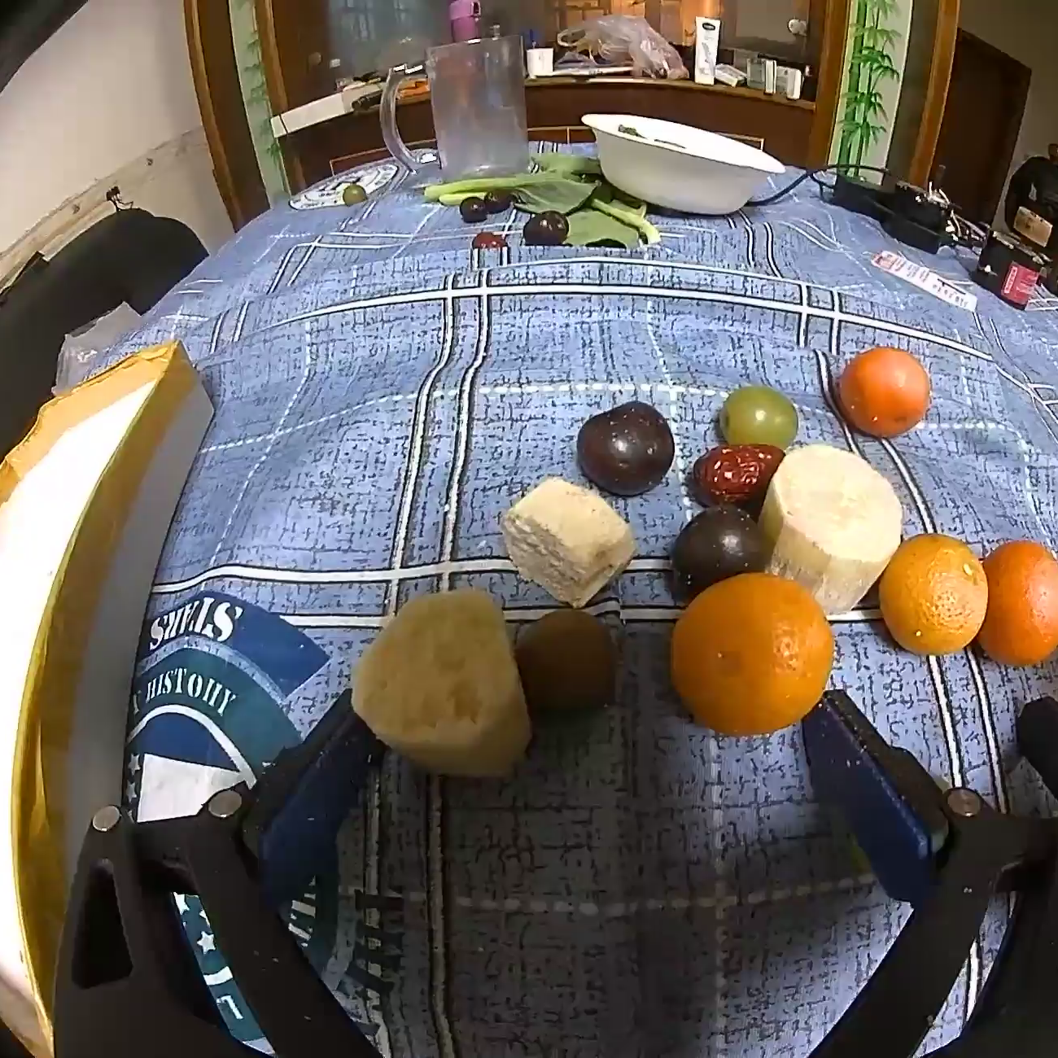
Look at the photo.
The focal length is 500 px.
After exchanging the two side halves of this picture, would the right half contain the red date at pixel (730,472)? no
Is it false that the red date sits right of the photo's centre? no
